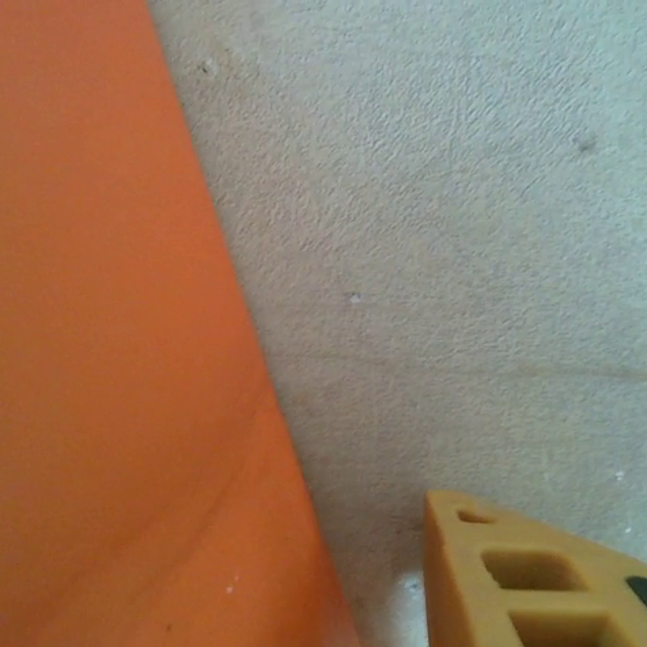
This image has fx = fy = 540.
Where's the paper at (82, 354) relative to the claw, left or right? Left
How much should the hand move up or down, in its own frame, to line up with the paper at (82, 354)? 3.7 cm up
